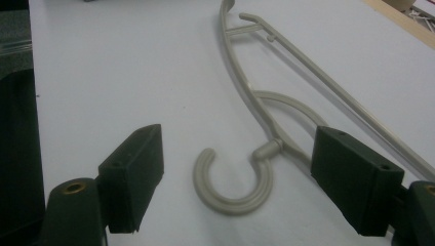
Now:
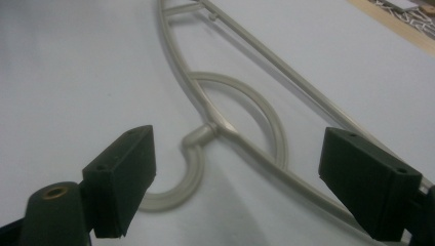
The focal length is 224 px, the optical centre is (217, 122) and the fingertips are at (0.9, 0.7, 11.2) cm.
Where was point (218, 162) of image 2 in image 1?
[283, 175]
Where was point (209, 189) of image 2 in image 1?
[278, 198]
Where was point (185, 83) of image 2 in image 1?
[249, 100]
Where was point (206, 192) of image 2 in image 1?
[275, 201]
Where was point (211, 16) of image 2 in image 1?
[270, 38]
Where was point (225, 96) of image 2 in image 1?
[286, 115]
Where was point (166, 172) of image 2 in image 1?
[238, 181]
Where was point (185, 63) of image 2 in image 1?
[248, 81]
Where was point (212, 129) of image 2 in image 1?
[279, 145]
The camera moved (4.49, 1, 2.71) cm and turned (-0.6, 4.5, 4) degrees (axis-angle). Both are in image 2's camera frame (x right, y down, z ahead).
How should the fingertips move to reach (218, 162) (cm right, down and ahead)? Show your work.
In image 1: (283, 175)
Lens distortion: small
Without the rotation = (283, 175) rotated by (0.6, -4.5, -4) degrees = (268, 167)
Shift in x = 268 - 218 = 50 px
Pixels from centre = 268 - 217 = 51 px
Depth = (focal length * move right - pixels from centre * move ahead) / shift = (224 * 4.49 - 51 * 2.71) / 50 = (1005.76 - 138.21) / 50 = 867.55 / 50 = 17.4 cm
Right of the camera = (x - centre x) * depth / focal length = (218 - 217) * 17.4 / 224 = 0.1 cm
Down from the camera = (y - centre y) * depth / focal length = (162 - 122) * 17.4 / 224 = 3.1 cm
From the fingertips = (right, down, depth) - fingertips = (0.1, 3.1, 17.4) - (0.9, 0.7, 11.2) = (-0.8, 2.4, 6.2) cm
Between the fingers? no
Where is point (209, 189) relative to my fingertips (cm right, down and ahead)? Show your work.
In image 1: (278, 198)
Lens distortion: small
Without the rotation = (278, 198) rotated by (0.6, -4.5, -4) degrees = (264, 190)
Shift in x = 264 - 209 = 55 px
Pixels from centre = 264 - 217 = 47 px
Depth = (focal length * move right - pixels from centre * move ahead) / shift = (224 * 4.49 - 47 * 2.71) / 55 = (1005.76 - 127.37) / 55 = 878.39 / 55 = 16.0 cm
Right of the camera = (x - centre x) * depth / focal length = (209 - 217) * 16.0 / 224 = -0.6 cm
Down from the camera = (y - centre y) * depth / focal length = (189 - 122) * 16.0 / 224 = 4.8 cm
From the fingertips = (right, down, depth) - fingertips = (-0.6, 4.8, 16.0) - (0.9, 0.7, 11.2) = (-1.5, 4.1, 4.8) cm
Between the fingers? no
